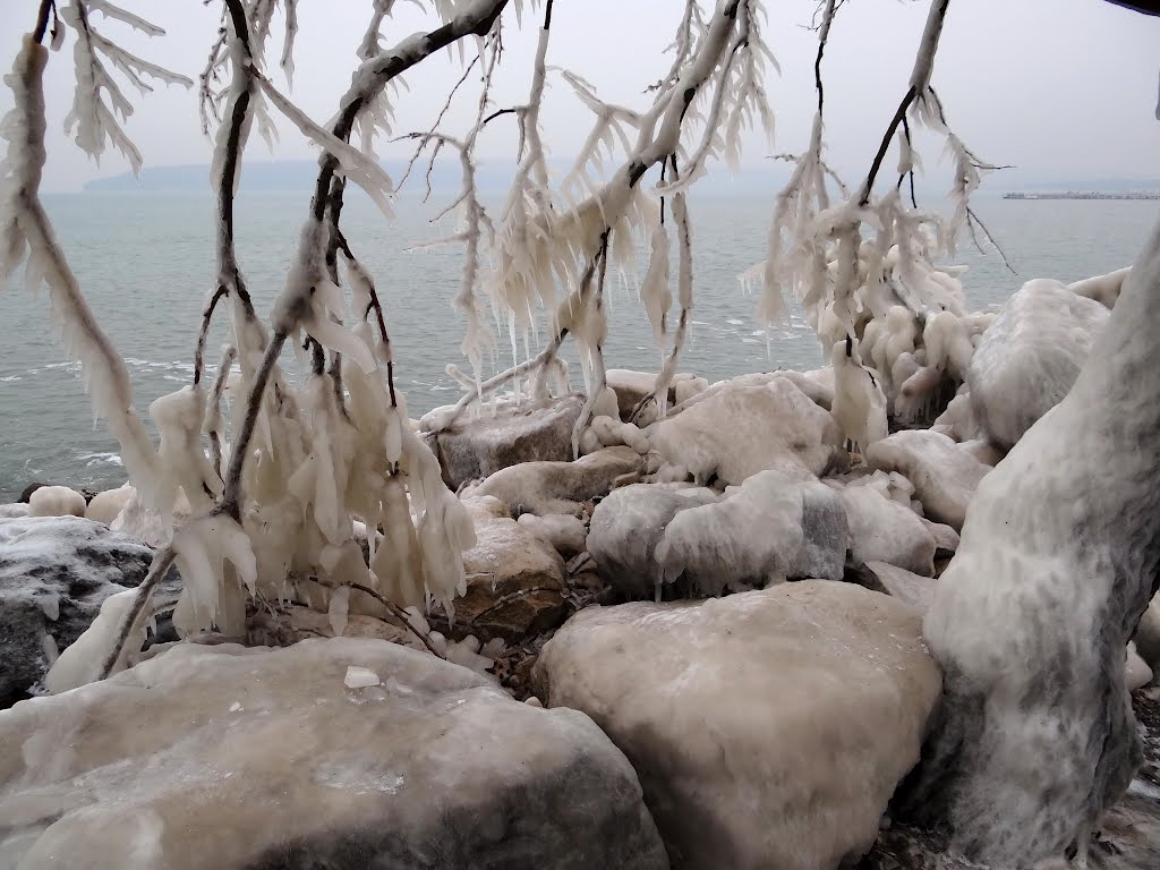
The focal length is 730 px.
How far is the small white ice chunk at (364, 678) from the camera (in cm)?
150.3
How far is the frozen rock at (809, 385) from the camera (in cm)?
447.3
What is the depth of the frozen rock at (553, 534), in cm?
292.4
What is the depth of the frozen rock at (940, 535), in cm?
294.9
